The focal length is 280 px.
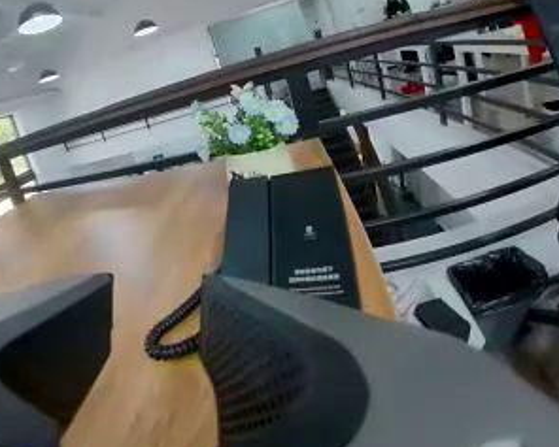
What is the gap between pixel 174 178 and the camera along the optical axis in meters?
0.69

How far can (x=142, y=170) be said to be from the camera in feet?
2.90

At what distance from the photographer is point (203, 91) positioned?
726 mm

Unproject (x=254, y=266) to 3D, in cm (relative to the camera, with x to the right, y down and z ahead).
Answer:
(-2.3, 4.2, 28.7)

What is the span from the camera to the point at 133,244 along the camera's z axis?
1.470 ft

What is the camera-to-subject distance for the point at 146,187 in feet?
2.20

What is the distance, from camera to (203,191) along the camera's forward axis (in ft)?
1.94

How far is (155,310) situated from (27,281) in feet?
0.89

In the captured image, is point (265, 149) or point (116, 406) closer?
point (116, 406)

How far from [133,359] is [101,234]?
0.32 meters

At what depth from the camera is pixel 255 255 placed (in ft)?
0.96

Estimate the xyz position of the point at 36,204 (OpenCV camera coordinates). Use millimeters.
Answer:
(-767, -17, 708)

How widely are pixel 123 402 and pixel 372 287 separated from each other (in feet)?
0.83

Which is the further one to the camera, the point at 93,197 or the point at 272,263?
the point at 93,197

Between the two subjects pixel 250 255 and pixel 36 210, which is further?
pixel 36 210

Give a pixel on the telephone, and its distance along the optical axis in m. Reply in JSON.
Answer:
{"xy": [295, 234], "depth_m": 0.298}

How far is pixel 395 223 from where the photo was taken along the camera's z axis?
41.78 inches

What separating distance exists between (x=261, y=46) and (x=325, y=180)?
554.0 centimetres
